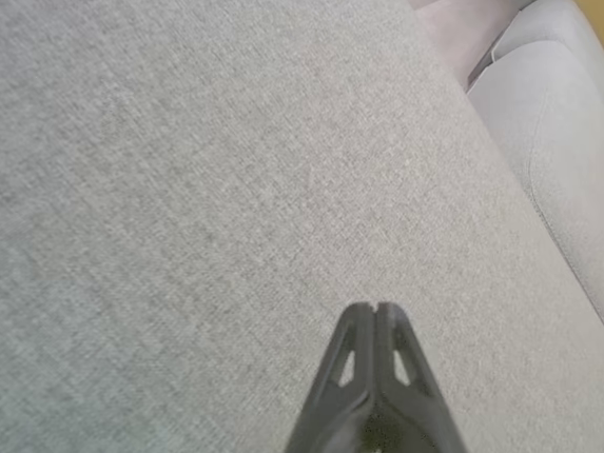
distance camera to the spot at column 168, row 104	16.9 cm.
Euclidean the spot at column 229, row 343–the spot at column 478, row 52	214.1 cm.
depth to the spot at column 381, row 414	7.2 cm.
sensor-to-spot at column 229, row 343 distance	14.8 cm.
the spot at column 348, row 0 camera range	29.5 cm.
